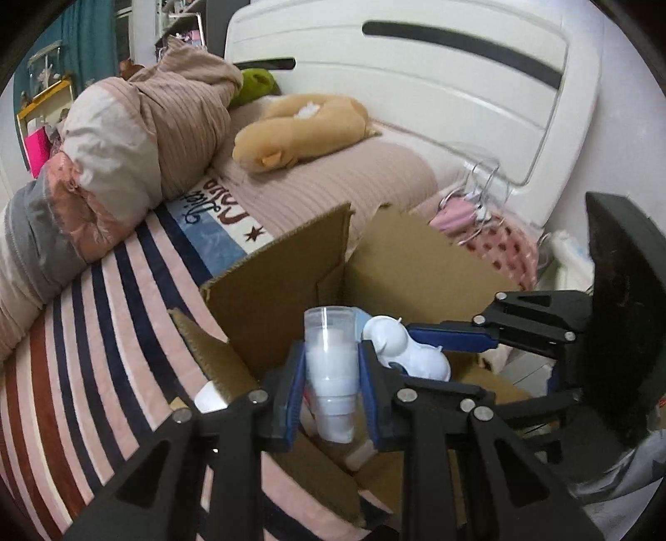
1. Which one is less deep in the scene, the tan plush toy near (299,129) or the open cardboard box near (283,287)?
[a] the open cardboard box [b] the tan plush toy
[a] the open cardboard box
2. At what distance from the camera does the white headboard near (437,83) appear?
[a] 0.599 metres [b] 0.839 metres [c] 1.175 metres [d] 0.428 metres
[d] 0.428 metres
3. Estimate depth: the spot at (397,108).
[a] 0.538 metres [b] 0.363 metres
[a] 0.538 metres
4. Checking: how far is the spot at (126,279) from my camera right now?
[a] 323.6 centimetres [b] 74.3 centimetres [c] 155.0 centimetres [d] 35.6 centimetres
[d] 35.6 centimetres
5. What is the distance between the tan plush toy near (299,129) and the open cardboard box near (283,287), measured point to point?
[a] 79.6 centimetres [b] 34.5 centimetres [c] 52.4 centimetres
[b] 34.5 centimetres
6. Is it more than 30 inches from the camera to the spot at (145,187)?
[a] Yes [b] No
[b] No
